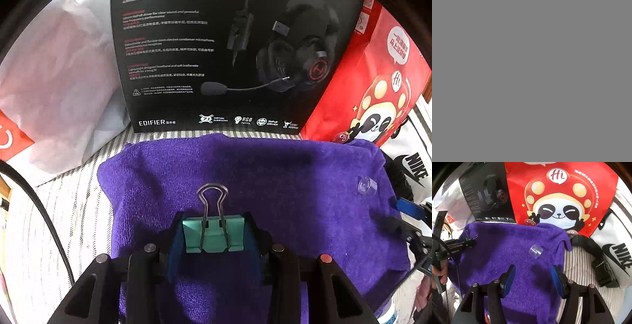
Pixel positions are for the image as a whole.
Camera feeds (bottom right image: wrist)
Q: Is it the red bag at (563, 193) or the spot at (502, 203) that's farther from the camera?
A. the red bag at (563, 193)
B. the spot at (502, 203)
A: B
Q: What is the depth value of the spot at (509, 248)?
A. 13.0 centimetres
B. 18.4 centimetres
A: B
